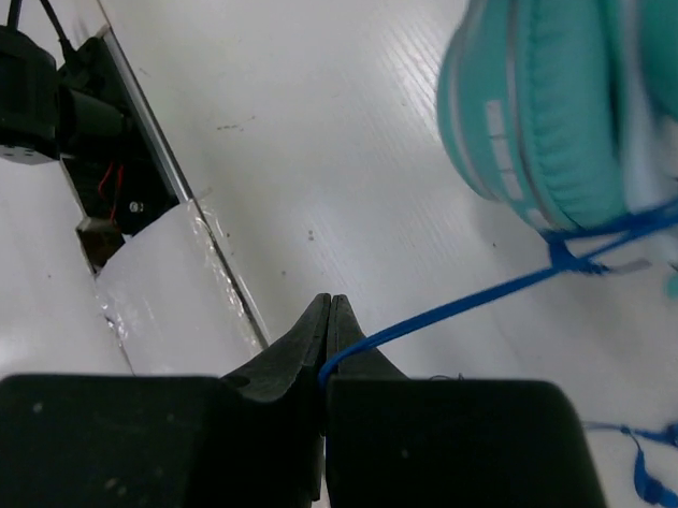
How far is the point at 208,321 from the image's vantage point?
0.39 metres

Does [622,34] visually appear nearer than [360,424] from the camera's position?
No

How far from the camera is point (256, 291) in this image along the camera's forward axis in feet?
1.22

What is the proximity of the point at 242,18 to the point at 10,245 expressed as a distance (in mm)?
373

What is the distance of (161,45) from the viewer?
40.5 centimetres

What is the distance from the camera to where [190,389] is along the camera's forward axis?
34 mm

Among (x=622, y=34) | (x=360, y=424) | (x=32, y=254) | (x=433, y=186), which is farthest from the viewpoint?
(x=32, y=254)

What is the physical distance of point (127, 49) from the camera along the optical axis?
0.42 metres

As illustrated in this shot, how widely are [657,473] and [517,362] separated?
4.15 inches

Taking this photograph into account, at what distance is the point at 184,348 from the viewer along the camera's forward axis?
1.299ft

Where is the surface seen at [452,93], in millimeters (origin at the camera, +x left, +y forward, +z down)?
(-36, 130, -50)

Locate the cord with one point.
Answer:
[457, 306]

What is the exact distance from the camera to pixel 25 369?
0.48 m

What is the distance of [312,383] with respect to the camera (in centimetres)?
7.6

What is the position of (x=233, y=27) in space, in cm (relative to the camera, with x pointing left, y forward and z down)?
(9.4, 37.5, -20.3)

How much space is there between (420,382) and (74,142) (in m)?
0.42

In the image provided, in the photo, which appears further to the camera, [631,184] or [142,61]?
[142,61]

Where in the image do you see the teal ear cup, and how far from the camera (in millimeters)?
(543, 124), 108 millimeters

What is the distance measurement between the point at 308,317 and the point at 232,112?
0.31m
